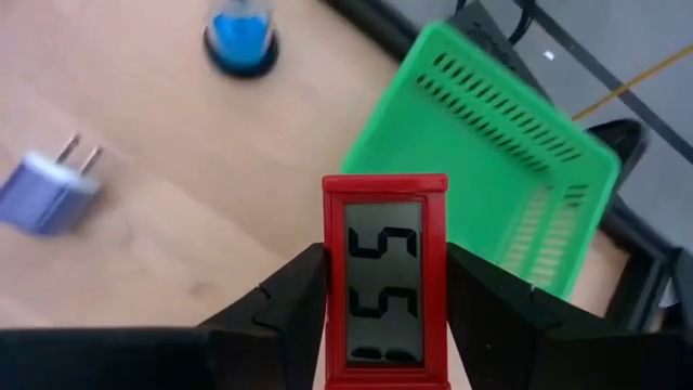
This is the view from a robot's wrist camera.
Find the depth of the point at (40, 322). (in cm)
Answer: approx. 18.4 cm
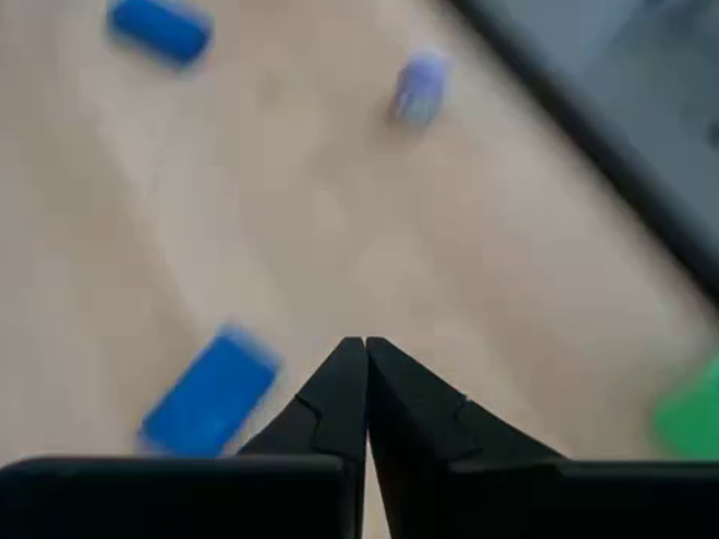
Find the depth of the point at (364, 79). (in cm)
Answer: approx. 36.2 cm
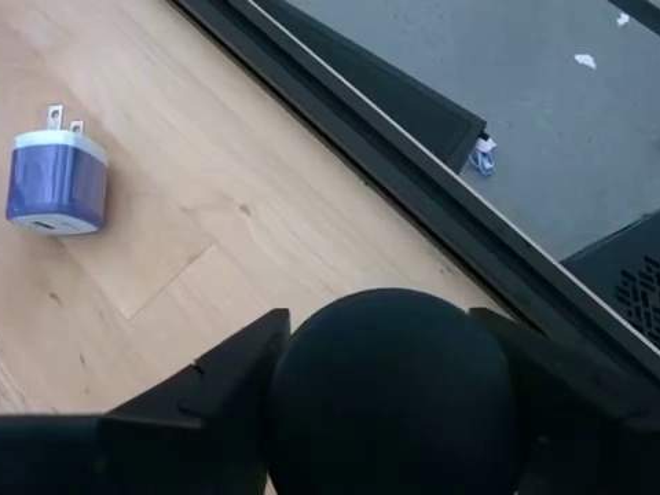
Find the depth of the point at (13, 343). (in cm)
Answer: approx. 18.5 cm
